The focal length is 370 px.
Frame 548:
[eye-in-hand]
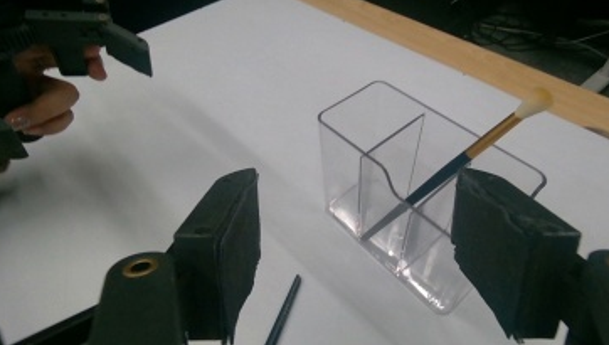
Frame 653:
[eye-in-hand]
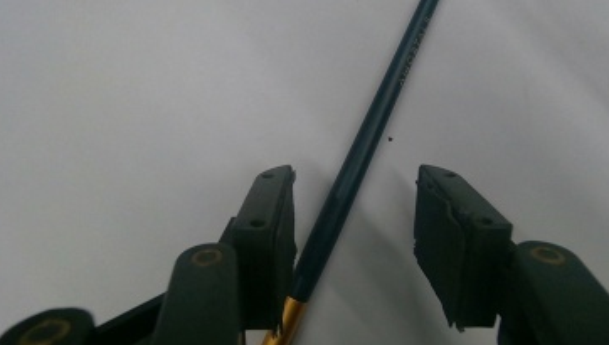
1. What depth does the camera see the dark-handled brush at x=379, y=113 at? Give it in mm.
111 mm
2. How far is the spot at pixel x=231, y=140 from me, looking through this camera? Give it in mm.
118 mm
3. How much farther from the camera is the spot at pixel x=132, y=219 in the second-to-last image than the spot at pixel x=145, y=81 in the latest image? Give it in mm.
197 mm
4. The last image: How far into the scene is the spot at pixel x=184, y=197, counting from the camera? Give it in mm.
119 mm
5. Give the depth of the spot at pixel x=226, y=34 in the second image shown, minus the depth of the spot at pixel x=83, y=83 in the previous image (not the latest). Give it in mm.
-346 mm
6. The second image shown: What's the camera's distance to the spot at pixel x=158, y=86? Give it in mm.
123 mm
